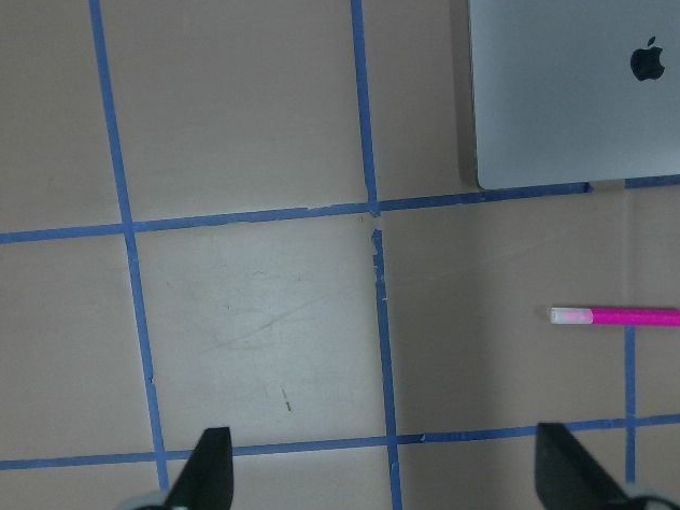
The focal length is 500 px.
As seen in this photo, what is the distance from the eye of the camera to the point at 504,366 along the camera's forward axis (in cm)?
49.9

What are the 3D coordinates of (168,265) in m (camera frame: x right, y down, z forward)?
(-0.170, 0.010, 0.495)

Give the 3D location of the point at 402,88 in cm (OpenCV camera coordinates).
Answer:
(5.9, -15.5, 46.6)

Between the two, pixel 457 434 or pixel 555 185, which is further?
pixel 457 434

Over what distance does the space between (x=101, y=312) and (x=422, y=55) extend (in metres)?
0.40

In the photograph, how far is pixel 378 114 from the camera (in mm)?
470

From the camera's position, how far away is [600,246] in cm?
48.0

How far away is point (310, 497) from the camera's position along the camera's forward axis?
1.716 ft

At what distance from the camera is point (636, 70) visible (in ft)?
1.47

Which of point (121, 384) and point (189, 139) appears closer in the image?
point (189, 139)

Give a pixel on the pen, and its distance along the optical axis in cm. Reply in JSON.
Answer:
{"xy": [618, 315], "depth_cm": 47.9}

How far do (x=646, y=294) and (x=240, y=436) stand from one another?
430 mm

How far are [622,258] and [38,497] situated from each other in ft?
2.14

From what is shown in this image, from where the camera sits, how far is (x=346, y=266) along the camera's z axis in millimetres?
490

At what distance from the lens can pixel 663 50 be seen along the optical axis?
0.45 metres

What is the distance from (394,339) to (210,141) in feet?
0.86

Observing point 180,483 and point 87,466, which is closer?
point 180,483

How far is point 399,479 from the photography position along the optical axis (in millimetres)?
517
